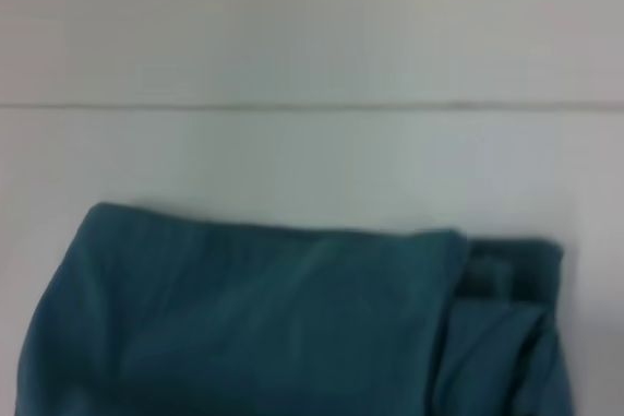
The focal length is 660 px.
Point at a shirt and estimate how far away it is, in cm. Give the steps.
Location: (275, 368)
Edge pixels: (21, 356), (563, 356)
Size in the image = 563 − 21 = 542 px
Actual size ≈ 28.4 cm
Depth = focal length × actual size / size in the image = 660 × 28.4 / 542 = 34.6 cm
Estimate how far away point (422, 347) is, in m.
0.310
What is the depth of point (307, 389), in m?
0.326
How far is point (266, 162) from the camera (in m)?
0.398
